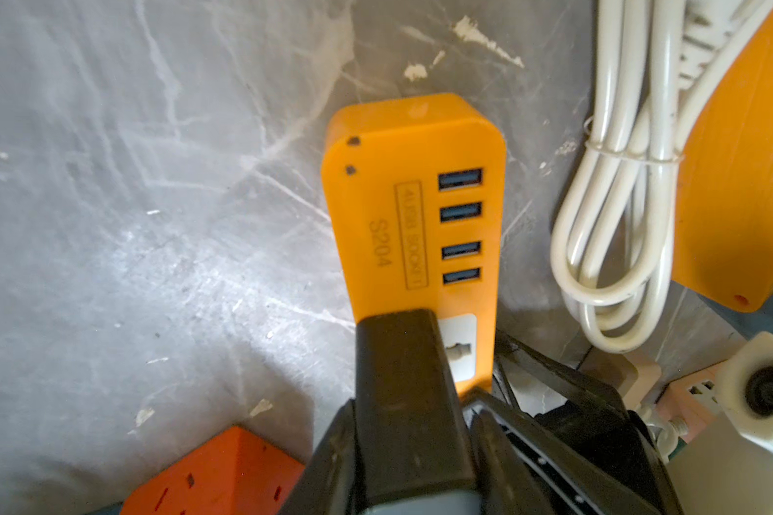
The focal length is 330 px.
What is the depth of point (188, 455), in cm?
14.6
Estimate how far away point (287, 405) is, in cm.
15.6
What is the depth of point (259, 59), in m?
0.09
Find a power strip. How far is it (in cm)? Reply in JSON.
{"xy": [415, 153], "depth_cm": 8.1}
